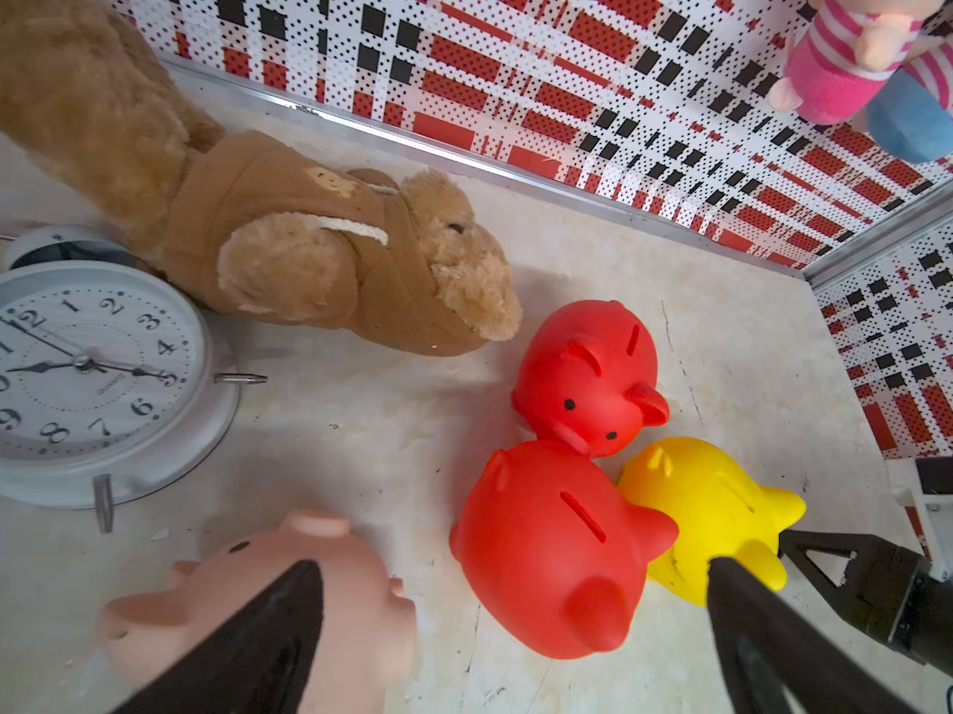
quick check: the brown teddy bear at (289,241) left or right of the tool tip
left
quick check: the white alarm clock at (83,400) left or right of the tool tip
left
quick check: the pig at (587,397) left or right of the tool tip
right
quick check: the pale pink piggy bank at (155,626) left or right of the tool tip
left
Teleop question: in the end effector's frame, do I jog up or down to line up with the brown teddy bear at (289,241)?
up
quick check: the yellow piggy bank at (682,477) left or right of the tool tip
right
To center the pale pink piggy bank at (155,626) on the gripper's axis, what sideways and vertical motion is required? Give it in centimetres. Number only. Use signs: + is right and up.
-12.6, -5.7
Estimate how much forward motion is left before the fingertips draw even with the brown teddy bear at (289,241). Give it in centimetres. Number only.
10.8
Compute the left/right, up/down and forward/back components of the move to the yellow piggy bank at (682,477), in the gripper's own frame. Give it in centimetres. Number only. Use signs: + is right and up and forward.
12.3, -11.7, 15.8
